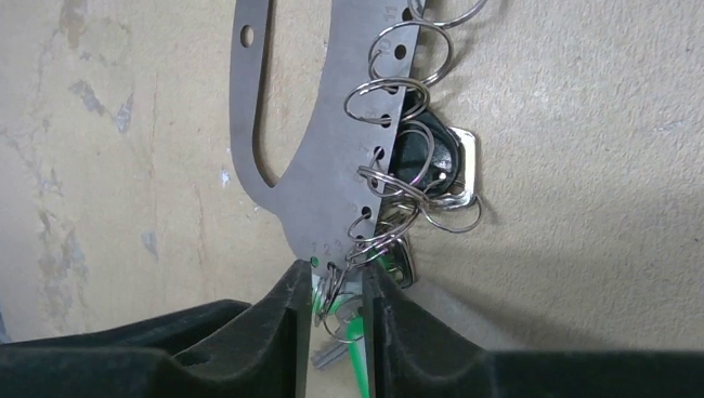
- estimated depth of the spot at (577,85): 12 centimeters
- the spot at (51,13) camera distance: 28 centimeters
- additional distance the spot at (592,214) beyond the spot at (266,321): 3 centimeters
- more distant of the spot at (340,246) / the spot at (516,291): the spot at (340,246)
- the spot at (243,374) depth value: 6 centimeters
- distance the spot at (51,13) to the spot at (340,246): 24 centimeters
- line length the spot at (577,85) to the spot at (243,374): 10 centimeters
